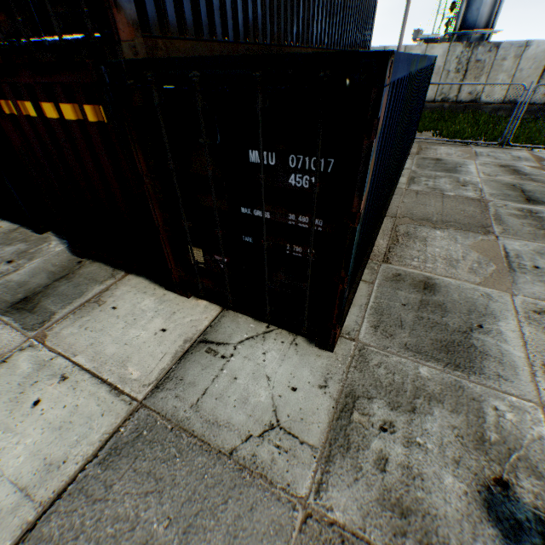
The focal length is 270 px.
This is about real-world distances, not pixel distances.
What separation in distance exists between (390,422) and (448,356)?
1268mm

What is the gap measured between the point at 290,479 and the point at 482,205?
7.66m

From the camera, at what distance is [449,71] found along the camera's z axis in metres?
16.6

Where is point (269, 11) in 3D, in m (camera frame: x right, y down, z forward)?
(-0.05, -4.49, 4.69)

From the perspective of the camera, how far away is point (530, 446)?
262 cm

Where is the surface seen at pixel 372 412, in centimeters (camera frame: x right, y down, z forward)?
(106, 149, 290)

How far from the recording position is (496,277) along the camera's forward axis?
4.64 meters

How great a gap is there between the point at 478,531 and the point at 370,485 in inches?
32.2

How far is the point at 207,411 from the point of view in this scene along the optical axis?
116 inches

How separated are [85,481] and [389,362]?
3.36 m

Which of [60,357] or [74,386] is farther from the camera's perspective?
[60,357]

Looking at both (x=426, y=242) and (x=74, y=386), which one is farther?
(x=426, y=242)

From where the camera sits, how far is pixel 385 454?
8.50 ft

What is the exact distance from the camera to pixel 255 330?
3.81m

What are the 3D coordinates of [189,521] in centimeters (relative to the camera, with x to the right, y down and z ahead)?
(-68, 205, 224)

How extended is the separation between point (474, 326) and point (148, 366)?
4.40 meters

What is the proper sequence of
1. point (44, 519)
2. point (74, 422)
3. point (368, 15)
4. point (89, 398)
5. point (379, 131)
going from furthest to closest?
point (368, 15)
point (89, 398)
point (74, 422)
point (44, 519)
point (379, 131)

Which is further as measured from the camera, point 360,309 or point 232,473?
point 360,309

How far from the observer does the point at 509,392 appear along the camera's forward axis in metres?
3.05

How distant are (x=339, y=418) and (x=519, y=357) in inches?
98.0

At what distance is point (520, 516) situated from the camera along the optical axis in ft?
7.29

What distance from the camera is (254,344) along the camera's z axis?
3631 mm

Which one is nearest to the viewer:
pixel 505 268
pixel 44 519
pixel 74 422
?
pixel 44 519
